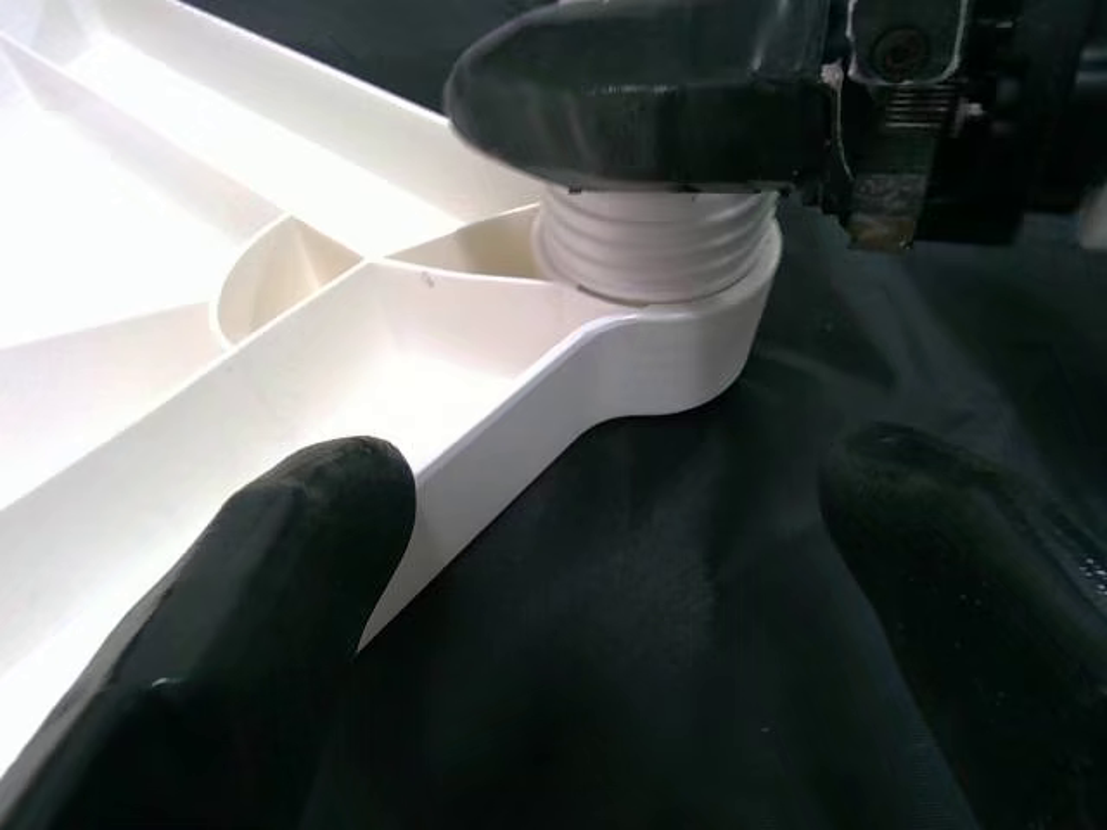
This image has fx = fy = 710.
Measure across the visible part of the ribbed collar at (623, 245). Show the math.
Physical span ≈ 4.8 cm
Edges: (533, 242), (757, 251)
Span in the image = sqrt((757 - 533)^2 + (251 - 242)^2) = 224 px
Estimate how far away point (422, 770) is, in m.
0.130
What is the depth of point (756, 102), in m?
0.090
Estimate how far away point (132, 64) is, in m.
0.280
